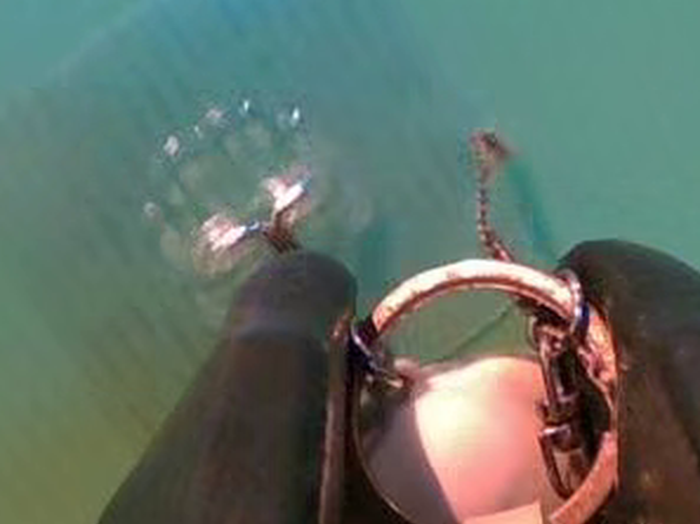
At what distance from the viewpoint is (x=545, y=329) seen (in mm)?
94

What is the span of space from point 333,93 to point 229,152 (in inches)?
0.62

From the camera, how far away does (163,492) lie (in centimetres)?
6.6

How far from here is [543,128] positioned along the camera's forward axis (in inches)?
5.21

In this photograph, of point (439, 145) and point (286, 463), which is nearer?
point (286, 463)

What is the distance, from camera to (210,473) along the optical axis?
0.215 ft

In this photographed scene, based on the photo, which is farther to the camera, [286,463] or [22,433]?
[22,433]

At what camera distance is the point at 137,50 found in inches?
4.76

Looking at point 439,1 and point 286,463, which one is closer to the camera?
point 286,463

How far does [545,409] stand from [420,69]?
0.054 meters

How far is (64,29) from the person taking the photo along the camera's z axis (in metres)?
0.119

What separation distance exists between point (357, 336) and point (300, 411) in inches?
1.18

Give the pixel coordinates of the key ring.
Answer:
(472, 390)

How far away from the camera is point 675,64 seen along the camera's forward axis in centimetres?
13.4

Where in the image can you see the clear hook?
(246, 204)

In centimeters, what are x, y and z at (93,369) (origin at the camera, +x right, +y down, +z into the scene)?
(-3.3, 1.4, 12.8)

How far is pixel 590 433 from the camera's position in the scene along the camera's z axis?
0.295 ft

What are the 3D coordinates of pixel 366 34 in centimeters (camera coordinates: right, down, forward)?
(0.2, -3.0, 12.6)

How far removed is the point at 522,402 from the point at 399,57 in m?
0.054
